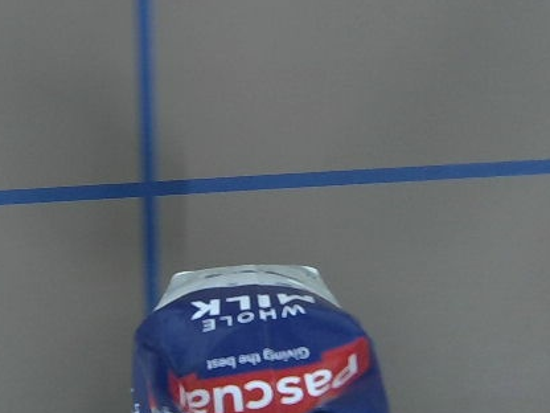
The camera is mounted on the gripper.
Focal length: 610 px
<question>Can you estimate how far the surface at (175, 8) is from the surface at (239, 56)? Measure in m. Roughly is fine.</question>
<answer>~0.05 metres</answer>
<question>What's the range from the camera to the surface at (239, 56)? Measure in m. Roughly is fine.</question>
<answer>Close to 0.42 metres.</answer>
<question>So how far away from us is the surface at (480, 65) in this picture? Measure in m. Roughly is fine.</question>
<answer>Estimated at 0.44 metres.</answer>
<question>Quick one: depth of the surface at (48, 286)? Measure in m. Roughly is fine.</question>
<answer>Estimated at 0.42 metres.</answer>
<question>How far is the surface at (175, 8) from me, looking through this camera? Measure in m. Roughly is fine.</question>
<answer>I'd say 0.41 metres.</answer>
